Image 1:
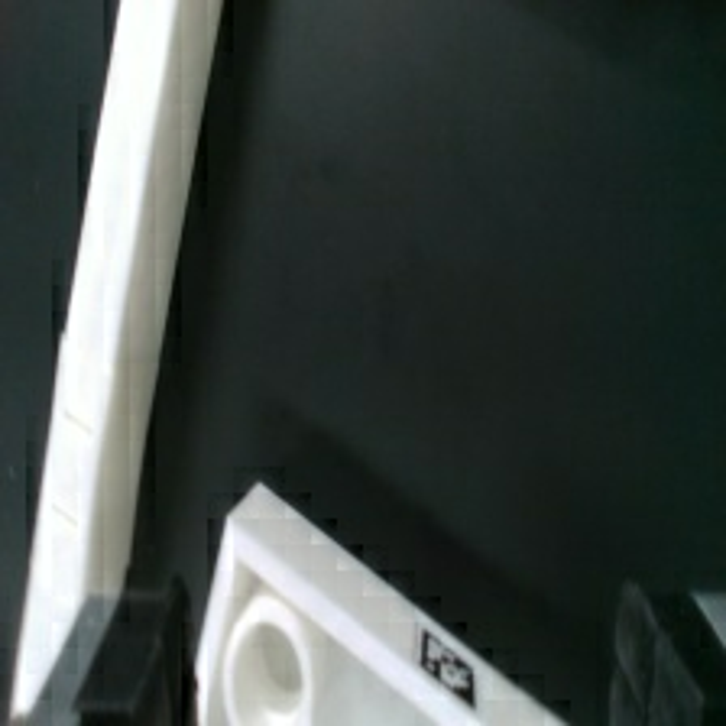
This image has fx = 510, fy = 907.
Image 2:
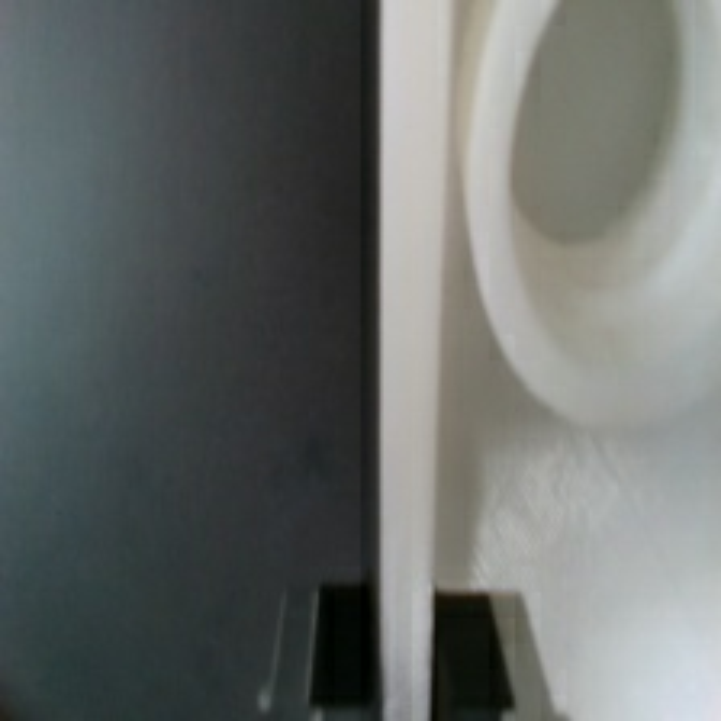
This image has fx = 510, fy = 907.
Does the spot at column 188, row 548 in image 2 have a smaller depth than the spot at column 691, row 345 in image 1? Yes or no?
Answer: yes
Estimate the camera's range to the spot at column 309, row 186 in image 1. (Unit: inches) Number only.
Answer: 8
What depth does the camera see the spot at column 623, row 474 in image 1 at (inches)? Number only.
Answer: 7
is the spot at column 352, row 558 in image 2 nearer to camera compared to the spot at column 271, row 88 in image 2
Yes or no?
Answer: no
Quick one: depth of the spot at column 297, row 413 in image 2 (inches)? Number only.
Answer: 4
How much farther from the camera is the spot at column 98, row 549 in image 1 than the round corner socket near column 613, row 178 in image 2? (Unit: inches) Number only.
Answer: 4
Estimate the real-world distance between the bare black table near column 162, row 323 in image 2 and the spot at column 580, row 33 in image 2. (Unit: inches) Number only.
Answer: 4
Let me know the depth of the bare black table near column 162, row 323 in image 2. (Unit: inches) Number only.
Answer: 4
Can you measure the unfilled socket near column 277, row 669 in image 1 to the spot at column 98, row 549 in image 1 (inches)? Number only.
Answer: 3
